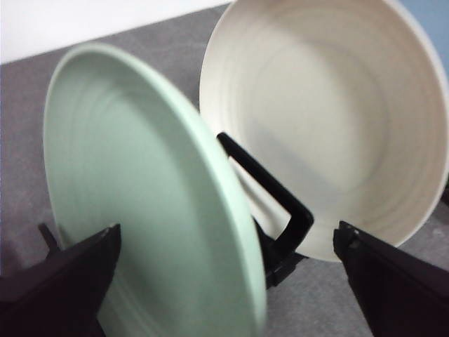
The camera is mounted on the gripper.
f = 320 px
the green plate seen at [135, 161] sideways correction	5.3 cm to the left
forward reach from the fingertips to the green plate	5.5 cm
